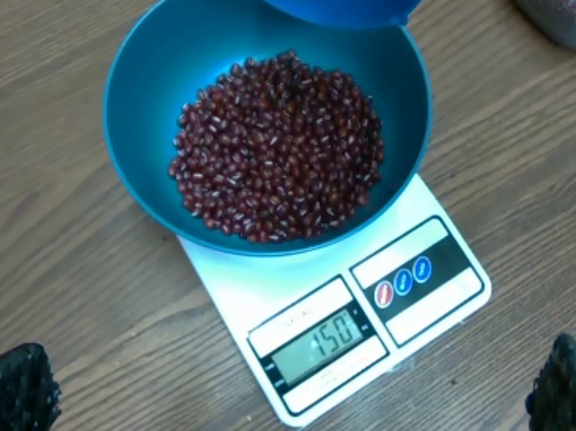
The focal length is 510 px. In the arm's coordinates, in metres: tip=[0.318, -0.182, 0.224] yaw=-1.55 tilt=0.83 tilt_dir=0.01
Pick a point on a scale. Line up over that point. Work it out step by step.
Scale: pixel (331, 310)
Where the gripper would land: (296, 386)
Error right in the image ≈ 0.020 m
Error up in the image ≈ 0.044 m
Image right, in the arm's axes = (cos(yaw), sin(yaw)) = (cos(-1.55), sin(-1.55)) = (0.021, -1.000)
Image up, in the arm's axes = (-sin(yaw), cos(yaw)) = (1.000, 0.021)
Move = error right * image right + error up * image up = 0.020 * (0.021, -1.000) + 0.044 * (1.000, 0.021) = (0.044, -0.019) m
Goal = tip + move = (0.318, -0.182) + (0.044, -0.019) = (0.362, -0.201) m
Distance to move = sqrt(0.044^2 + (-0.019)^2) = 0.048 m
Lined up before moving (within 0.02 m)? 0.048 >= 0.02, so no
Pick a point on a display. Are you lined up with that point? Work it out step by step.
Display: pixel (321, 343)
Where the gripper would land: (296, 386)
Error right in the image ≈ 0.014 m
Error up in the image ≈ 0.024 m
Image right, in the arm's axes = (cos(yaw), sin(yaw)) = (cos(-1.55), sin(-1.55)) = (0.021, -1.000)
Image up, in the arm's axes = (-sin(yaw), cos(yaw)) = (1.000, 0.021)
Move = error right * image right + error up * image up = 0.014 * (0.021, -1.000) + 0.024 * (1.000, 0.021) = (0.024, -0.013) m
Goal = tip + move = (0.318, -0.182) + (0.024, -0.013) = (0.342, -0.195) m
Distance to move = sqrt(0.024^2 + (-0.013)^2) = 0.027 m
Lined up (within 0.02 m)? 0.027 >= 0.02, so no
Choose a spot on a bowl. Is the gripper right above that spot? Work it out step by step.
Bowl: pixel (210, 27)
Where the gripper would land: (296, 386)
Error right in the image ≈ -0.057 m
Error up in the image ≈ 0.203 m
Image right, in the arm's axes = (cos(yaw), sin(yaw)) = (cos(-1.55), sin(-1.55)) = (0.021, -1.000)
Image up, in the arm's axes = (-sin(yaw), cos(yaw)) = (1.000, 0.021)
Move = error right * image right + error up * image up = -0.057 * (0.021, -1.000) + 0.203 * (1.000, 0.021) = (0.202, 0.061) m
Goal = tip + move = (0.318, -0.182) + (0.202, 0.061) = (0.520, -0.121) m
Distance to move = sqrt(0.202^2 + 0.061^2) = 0.211 m
Lined up (within 0.02 m)? 0.211 >= 0.02, so no
